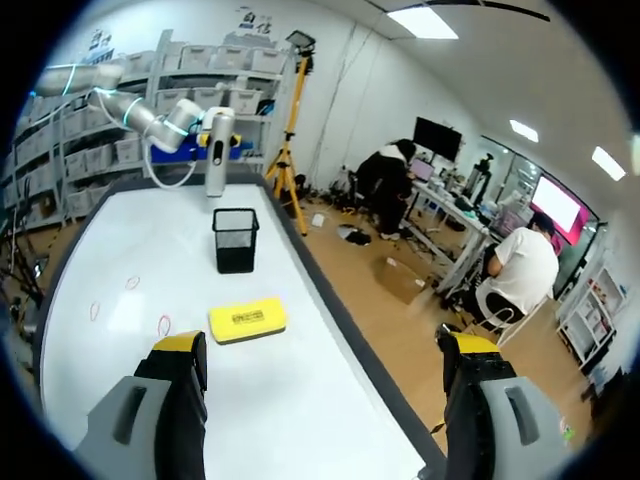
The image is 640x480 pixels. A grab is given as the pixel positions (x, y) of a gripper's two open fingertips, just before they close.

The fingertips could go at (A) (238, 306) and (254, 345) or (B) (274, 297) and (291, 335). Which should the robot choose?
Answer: A

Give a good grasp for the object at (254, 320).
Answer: [[239, 302], [257, 349]]

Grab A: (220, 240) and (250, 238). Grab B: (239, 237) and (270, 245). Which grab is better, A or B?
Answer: B

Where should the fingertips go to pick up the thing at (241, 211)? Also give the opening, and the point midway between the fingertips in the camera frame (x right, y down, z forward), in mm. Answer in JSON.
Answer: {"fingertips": [[210, 233], [259, 231]], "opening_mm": 90, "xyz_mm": [-158, -22, 347]}

